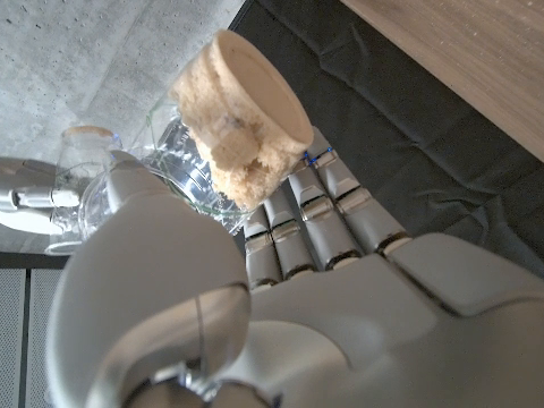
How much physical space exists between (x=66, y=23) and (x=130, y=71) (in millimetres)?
182

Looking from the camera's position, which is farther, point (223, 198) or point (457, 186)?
point (457, 186)

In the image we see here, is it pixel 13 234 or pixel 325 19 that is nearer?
pixel 325 19

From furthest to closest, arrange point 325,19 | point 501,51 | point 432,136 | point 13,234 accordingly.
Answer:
point 13,234
point 325,19
point 432,136
point 501,51

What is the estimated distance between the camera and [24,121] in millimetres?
779

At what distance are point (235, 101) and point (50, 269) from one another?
5.303 ft

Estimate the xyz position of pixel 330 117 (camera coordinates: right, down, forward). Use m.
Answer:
(0.116, -0.161, 0.522)

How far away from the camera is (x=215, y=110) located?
0.319ft

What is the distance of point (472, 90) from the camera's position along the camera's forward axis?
0.35m

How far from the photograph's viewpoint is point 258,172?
4.15 inches

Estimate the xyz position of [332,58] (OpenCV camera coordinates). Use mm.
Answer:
(128, -286, 555)

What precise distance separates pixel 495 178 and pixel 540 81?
0.435 ft

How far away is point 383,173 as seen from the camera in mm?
433

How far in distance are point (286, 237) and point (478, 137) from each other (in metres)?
0.39

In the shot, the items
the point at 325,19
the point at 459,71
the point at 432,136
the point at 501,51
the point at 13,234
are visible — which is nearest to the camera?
the point at 501,51

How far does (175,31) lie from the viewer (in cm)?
78.1

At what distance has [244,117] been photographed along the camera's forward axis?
97 mm

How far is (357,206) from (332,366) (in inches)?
2.35

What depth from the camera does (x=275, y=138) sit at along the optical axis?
0.10m

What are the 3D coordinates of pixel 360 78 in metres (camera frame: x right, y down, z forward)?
(0.170, -0.221, 0.502)

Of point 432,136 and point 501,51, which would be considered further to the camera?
point 432,136

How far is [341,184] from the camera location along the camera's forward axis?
0.11 m

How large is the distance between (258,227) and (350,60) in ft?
1.68
